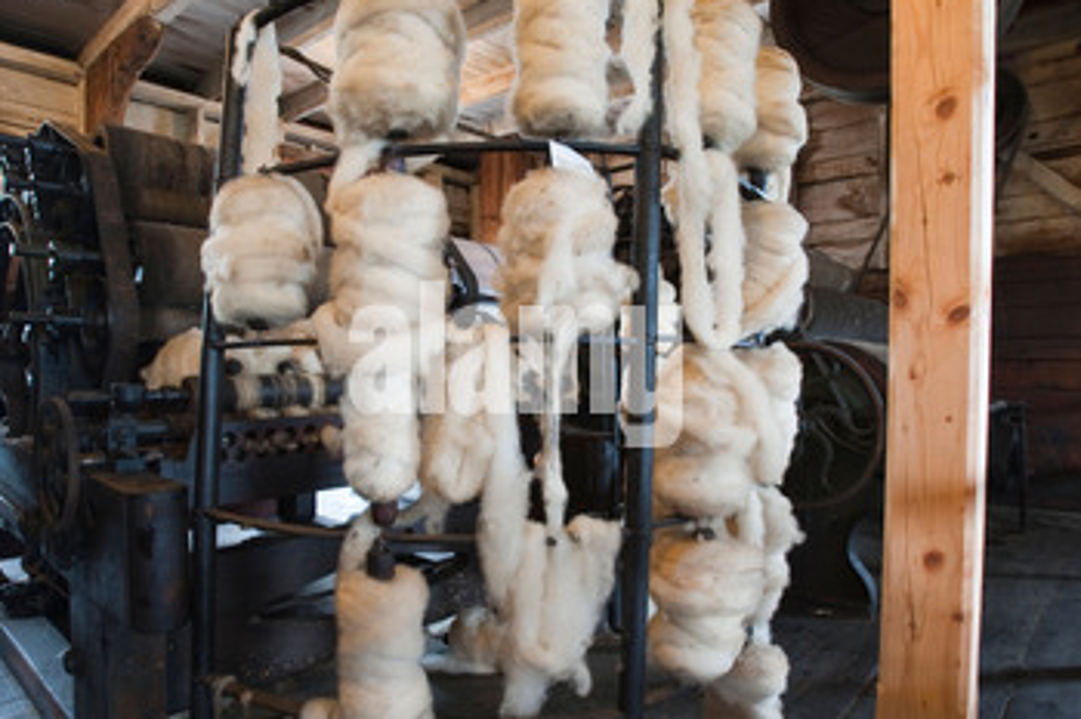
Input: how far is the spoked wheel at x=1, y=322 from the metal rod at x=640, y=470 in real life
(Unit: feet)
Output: 9.4
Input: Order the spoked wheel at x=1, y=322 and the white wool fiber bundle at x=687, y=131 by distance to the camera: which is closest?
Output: white wool fiber bundle
